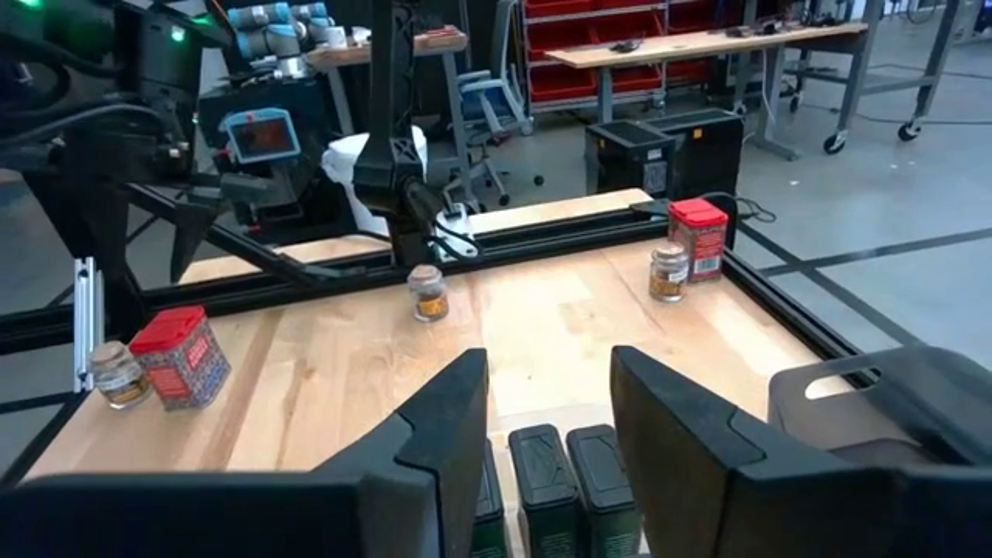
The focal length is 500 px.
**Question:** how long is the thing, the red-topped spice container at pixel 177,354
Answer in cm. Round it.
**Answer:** ~10 centimetres

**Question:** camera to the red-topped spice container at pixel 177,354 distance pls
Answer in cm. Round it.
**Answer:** ~46 centimetres

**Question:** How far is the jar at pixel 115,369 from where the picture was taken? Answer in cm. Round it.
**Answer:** ~48 centimetres

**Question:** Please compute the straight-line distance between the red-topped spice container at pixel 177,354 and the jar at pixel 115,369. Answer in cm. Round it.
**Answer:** ~8 centimetres

